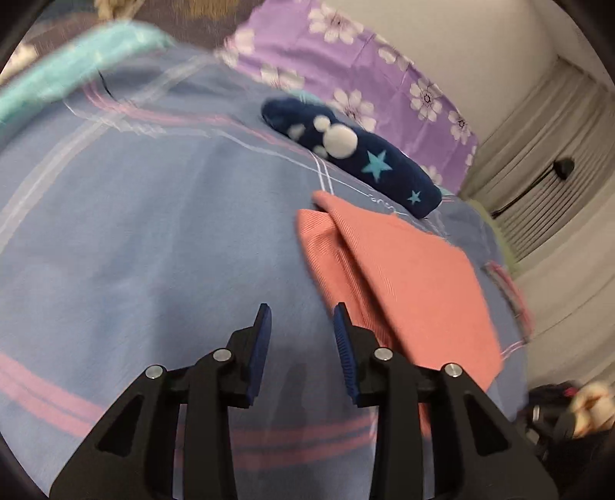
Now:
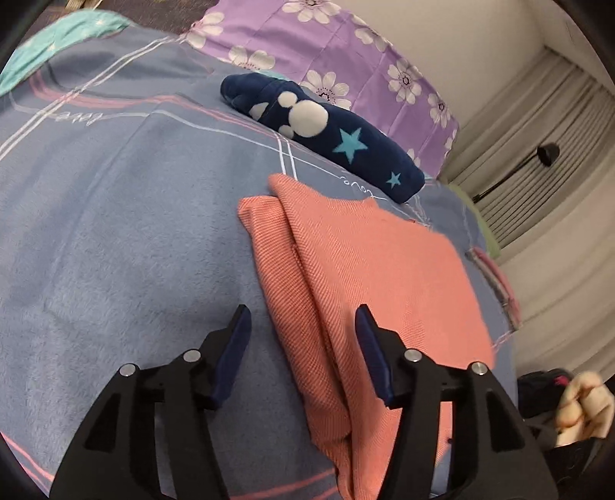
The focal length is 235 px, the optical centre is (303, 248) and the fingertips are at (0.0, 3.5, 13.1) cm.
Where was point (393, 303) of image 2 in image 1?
[413, 309]
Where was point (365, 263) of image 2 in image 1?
[391, 270]
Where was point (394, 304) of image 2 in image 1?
[413, 309]
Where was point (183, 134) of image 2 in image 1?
[243, 154]
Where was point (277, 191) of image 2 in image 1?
[322, 206]
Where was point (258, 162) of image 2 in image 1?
[303, 181]
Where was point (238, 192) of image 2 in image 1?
[291, 205]
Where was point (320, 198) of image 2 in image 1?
[354, 213]
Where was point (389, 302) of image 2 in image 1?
[409, 308]
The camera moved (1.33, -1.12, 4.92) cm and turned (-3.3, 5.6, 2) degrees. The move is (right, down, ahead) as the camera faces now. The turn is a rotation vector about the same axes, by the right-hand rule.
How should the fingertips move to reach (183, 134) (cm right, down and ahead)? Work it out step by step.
Match in image 1: (243, 154)
Lens distortion: too large to triangulate
Depth by eye: about 16.5 cm
Right of the camera: about -10.2 cm
Down from the camera: about -9.8 cm
From the fingertips = (right, down, depth) - fingertips = (-10.2, -9.8, 16.5) - (0.0, 3.5, 13.1) = (-10.2, -13.3, 3.4) cm
Between the fingers? no
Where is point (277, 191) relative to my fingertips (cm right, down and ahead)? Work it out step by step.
Match in image 1: (322, 206)
Lens distortion: small
Corrected for the turn = (322, 206) rotated by (3.3, -5.6, -2) degrees = (297, 192)
Shift in x = 297 - 277 = 20 px
Pixels from centre = 297 - 303 = -6 px
Depth = (focal length * move right - pixels from centre * move ahead) / shift = (235 * 1.33 - (-6) * 4.92) / 20 = (312.55 - (-29.52)) / 20 = 342.07 / 20 = 17.1 cm
Right of the camera: about -1.9 cm
Down from the camera: about -4.3 cm
From the fingertips = (right, down, depth) - fingertips = (-1.9, -4.3, 17.1) - (0.0, 3.5, 13.1) = (-1.9, -7.8, 4.0) cm
Between the fingers? no
